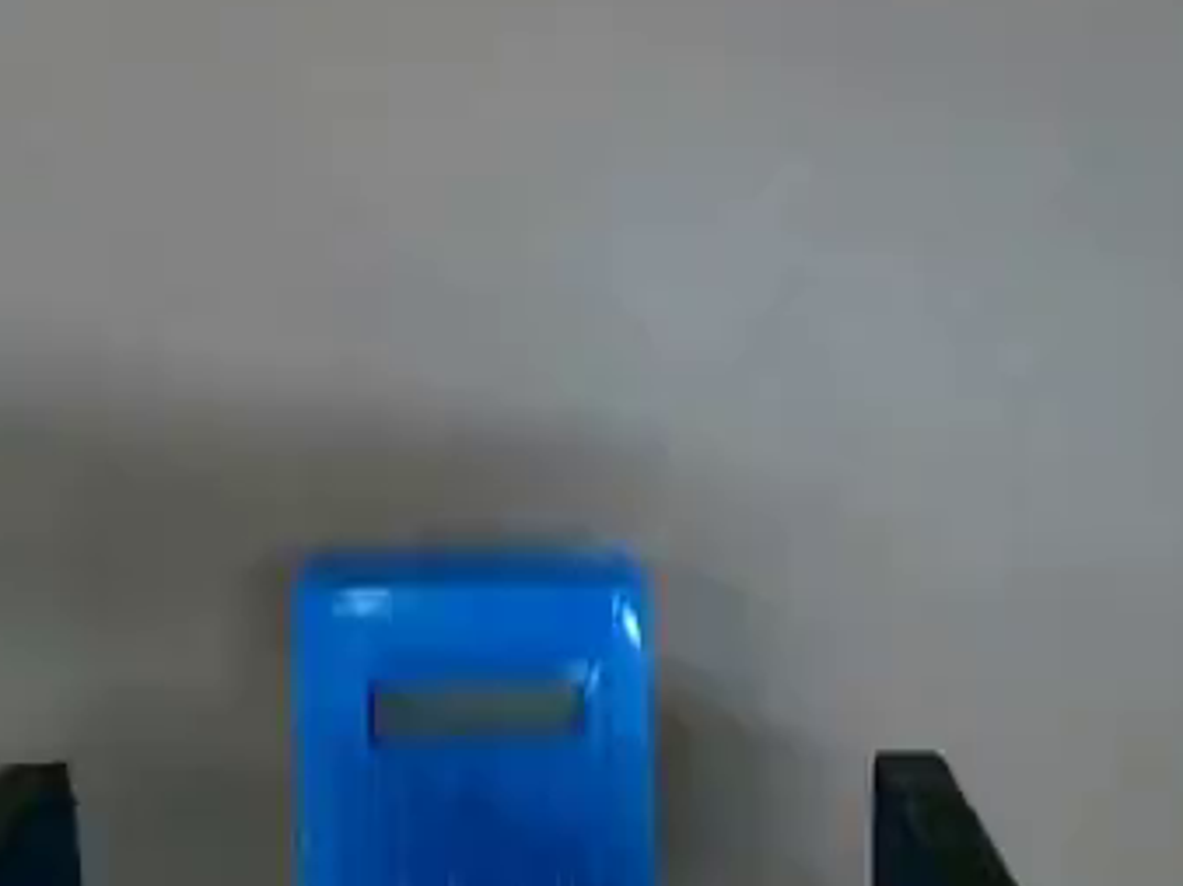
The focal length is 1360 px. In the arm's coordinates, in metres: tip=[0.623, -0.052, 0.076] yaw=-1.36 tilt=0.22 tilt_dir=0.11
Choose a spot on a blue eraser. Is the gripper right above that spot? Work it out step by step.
Blue eraser: pixel (474, 831)
Where the gripper would land: (496, 707)
Error right in the image ≈ -0.003 m
Error up in the image ≈ -0.017 m
Image right, in the arm's axes = (cos(yaw), sin(yaw)) = (cos(-1.36), sin(-1.36)) = (0.209, -0.978)
Image up, in the arm's axes = (-sin(yaw), cos(yaw)) = (0.978, 0.209)
Move = error right × image right + error up × image up = -0.003 × (0.209, -0.978) + (-0.017) × (0.978, 0.209) = (-0.017, -0.001) m
New position = tip + move = (0.623, -0.052) + (-0.017, -0.001) = (0.606, -0.053) m
Distance to move = √((-0.017)² + (-0.001)²) = 0.017 m
Lined up (within 0.02 m)? 0.017 < 0.02, so yes
